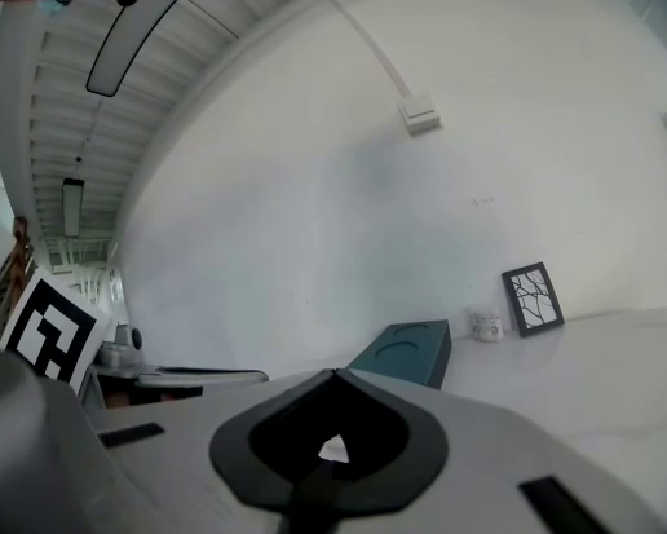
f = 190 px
Input: What depth would a depth sensor at the camera report for the point at (455, 336)? (Unit: meters)
Output: 0.425 m
Input: Is the camera more than 0.6 m away from the point at (436, 223)? Reply YES or NO.
Output: NO
Input: Tell me the distance from the camera to the point at (233, 100). (Unit: meters)
Output: 0.668 m
Input: The point at (173, 300) vs the point at (431, 146), which is nearer the lens?
Output: the point at (431, 146)
Input: Looking at this photo, what's the depth of the point at (292, 148)? (Unit: meters)
Output: 0.562 m
